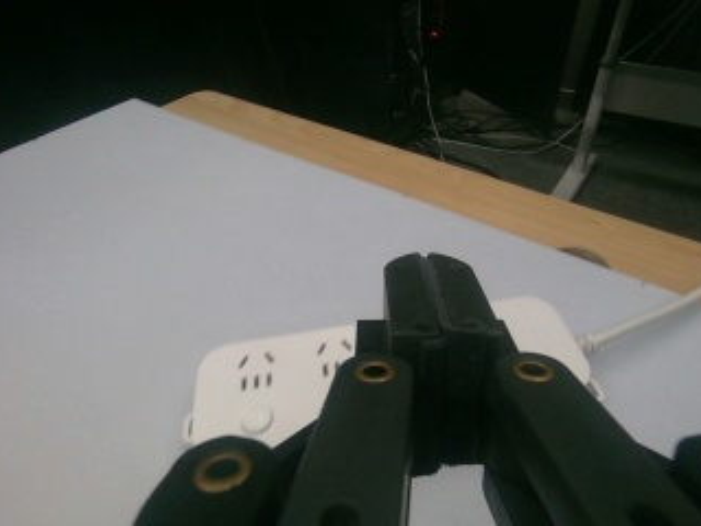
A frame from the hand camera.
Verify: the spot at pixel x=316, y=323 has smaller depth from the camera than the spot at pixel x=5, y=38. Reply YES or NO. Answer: YES.
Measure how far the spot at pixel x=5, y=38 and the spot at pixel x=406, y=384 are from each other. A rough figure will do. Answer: 99 centimetres.
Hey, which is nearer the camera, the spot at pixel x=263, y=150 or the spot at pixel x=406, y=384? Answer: The spot at pixel x=406, y=384.
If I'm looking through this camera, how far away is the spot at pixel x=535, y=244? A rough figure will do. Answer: 37 centimetres.
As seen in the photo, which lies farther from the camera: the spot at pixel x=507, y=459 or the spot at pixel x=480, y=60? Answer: The spot at pixel x=480, y=60.
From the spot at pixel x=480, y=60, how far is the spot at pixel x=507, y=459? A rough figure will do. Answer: 221 centimetres.
